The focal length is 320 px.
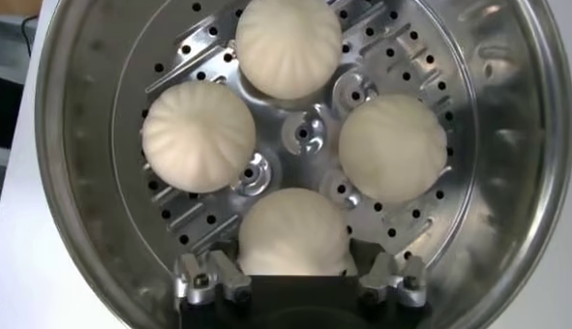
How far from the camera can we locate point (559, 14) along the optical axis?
15.05 inches

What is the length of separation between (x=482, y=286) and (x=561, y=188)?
0.238 ft

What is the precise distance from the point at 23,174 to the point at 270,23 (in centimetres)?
35.3

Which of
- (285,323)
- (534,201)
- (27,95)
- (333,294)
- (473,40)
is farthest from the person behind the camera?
(27,95)

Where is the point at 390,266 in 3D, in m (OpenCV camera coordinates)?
(0.057, 0.055, 0.172)

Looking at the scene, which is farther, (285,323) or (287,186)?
(287,186)

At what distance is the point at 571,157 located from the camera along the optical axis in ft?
0.606

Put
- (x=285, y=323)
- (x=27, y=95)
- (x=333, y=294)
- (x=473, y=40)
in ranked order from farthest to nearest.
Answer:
(x=27, y=95) > (x=473, y=40) > (x=333, y=294) > (x=285, y=323)

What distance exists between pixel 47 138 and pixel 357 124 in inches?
7.23

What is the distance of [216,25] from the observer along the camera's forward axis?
0.804ft

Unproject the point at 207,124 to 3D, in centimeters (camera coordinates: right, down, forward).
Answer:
(-4.8, -2.4, 19.2)

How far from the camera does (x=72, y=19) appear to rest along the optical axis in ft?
0.554

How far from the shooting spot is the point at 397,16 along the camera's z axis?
10.08 inches

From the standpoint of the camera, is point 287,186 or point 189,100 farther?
point 287,186

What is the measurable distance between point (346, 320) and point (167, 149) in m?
0.137

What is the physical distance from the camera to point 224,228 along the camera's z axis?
0.239m

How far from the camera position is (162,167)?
0.652ft

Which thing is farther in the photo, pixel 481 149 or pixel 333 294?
pixel 481 149

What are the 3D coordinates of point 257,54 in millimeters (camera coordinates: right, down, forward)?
(-19, -73, 211)

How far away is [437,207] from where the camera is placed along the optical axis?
0.250 m

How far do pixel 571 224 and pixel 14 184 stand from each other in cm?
68.3

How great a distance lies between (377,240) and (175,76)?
0.200 m

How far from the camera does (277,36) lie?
0.203 metres
